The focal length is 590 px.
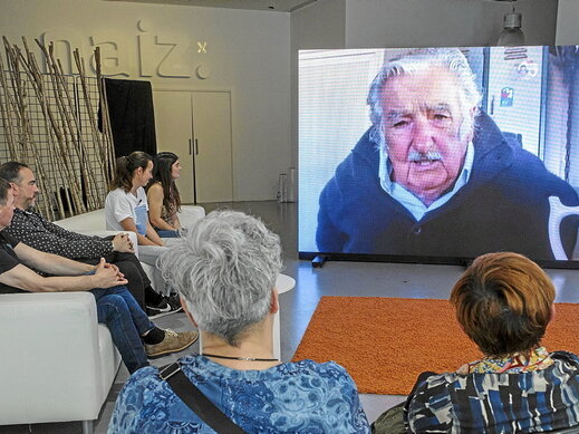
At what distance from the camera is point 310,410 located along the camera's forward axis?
40.4 inches

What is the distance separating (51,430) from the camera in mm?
2430

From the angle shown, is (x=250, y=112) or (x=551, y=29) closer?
(x=551, y=29)

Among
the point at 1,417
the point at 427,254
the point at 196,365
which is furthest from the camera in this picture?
the point at 427,254

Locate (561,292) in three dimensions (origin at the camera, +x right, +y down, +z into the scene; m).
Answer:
(2.02, 0.56, 4.33)

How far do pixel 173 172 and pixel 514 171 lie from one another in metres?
2.80

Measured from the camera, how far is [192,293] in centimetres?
113

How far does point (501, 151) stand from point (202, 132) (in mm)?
5235

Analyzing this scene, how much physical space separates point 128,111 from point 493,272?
6.35 meters

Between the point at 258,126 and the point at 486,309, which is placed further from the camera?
the point at 258,126

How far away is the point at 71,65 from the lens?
7.93 metres

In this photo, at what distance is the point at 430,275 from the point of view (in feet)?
16.1

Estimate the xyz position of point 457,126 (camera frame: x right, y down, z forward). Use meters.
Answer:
(1.39, -0.75, 4.85)

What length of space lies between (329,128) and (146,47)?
4364mm

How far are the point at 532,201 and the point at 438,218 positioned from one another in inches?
30.8

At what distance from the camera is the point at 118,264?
3.35 m

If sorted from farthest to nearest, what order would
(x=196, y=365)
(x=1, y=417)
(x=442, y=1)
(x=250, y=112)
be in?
(x=250, y=112)
(x=442, y=1)
(x=1, y=417)
(x=196, y=365)

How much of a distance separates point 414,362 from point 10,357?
1914mm

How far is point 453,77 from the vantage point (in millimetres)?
4791

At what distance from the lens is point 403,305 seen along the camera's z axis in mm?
4078

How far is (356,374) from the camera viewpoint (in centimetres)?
292

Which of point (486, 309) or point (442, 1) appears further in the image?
point (442, 1)

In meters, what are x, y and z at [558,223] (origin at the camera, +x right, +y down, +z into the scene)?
(2.27, 0.06, 4.93)
